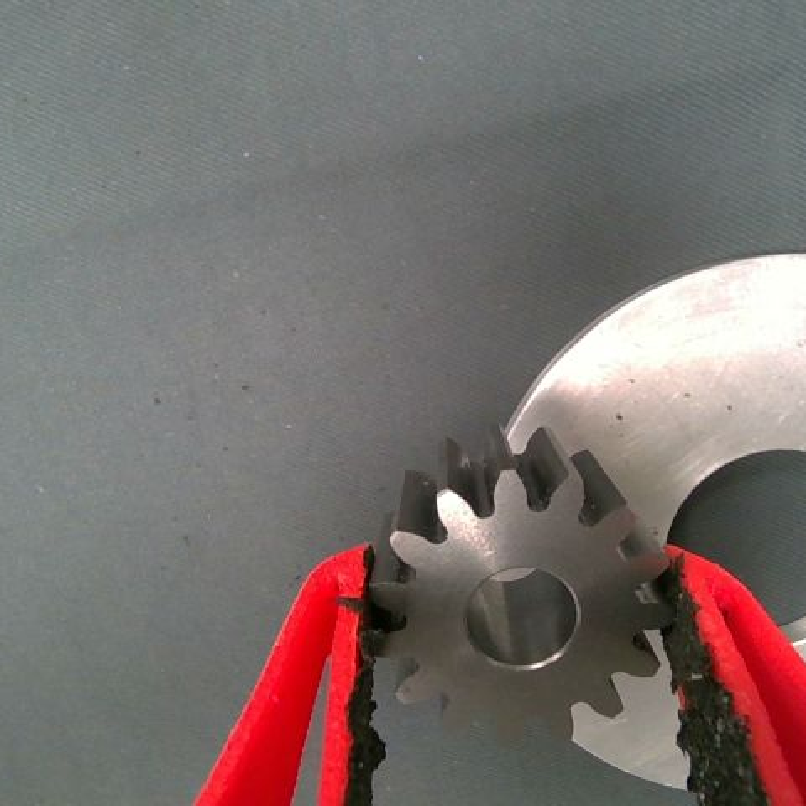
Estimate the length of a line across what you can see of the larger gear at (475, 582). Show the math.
Actual size ≈ 3.6 cm
Edges: (373, 582), (650, 582)
Apparent size = 650 - 373 = 277 px
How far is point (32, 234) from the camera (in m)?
0.151
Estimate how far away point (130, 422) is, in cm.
16.1
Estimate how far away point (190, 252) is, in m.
0.151
